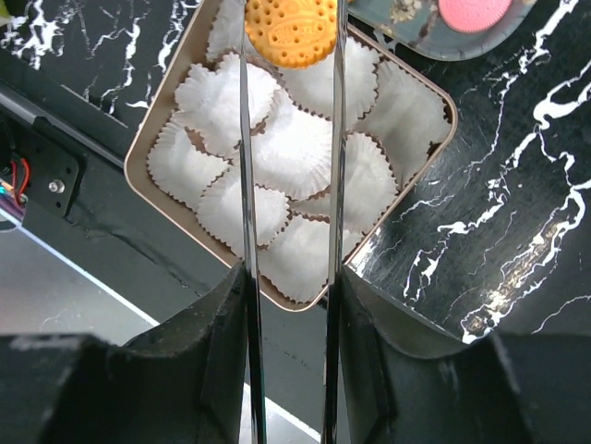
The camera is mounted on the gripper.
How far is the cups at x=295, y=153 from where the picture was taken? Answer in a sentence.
The camera is separated from the cups at x=295, y=153 by 0.278 metres.
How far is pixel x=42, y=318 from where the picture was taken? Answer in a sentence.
The camera is separated from pixel x=42, y=318 by 0.421 metres.
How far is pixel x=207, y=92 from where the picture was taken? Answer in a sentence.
The camera is separated from pixel x=207, y=92 by 0.280 metres.
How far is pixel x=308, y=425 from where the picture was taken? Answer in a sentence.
The camera is separated from pixel x=308, y=425 by 0.357 metres.
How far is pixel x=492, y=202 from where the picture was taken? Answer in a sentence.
The camera is separated from pixel x=492, y=202 by 0.270 metres.
